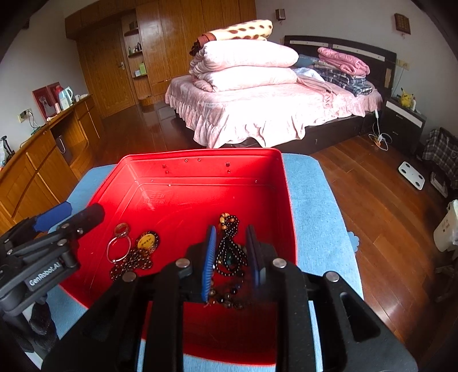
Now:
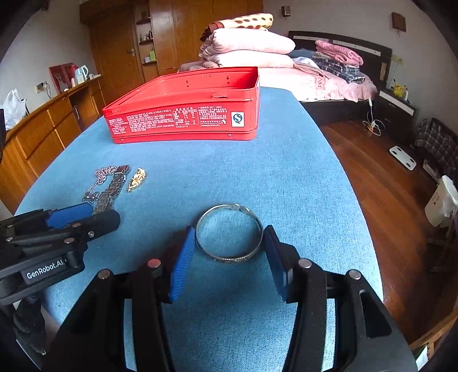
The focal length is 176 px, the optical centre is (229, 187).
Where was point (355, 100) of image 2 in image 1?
[363, 114]
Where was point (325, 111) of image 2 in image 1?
[332, 130]
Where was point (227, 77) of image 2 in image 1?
[228, 162]
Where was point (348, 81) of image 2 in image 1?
[356, 95]
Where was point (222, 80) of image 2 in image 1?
[220, 166]
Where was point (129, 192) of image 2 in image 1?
out of view
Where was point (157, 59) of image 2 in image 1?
[148, 73]
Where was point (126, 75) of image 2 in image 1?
[117, 90]
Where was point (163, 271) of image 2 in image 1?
on the gripper
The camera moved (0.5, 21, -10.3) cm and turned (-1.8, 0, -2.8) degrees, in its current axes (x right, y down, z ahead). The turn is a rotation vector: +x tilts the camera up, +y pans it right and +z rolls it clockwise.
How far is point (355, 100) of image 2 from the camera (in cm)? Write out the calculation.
Match in image 1: (363, 114)
Lens distortion: too large to triangulate
Depth ≈ 121.1 cm
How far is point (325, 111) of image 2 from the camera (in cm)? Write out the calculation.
Match in image 1: (332, 130)
Lens distortion: too large to triangulate
Depth ≈ 118.2 cm
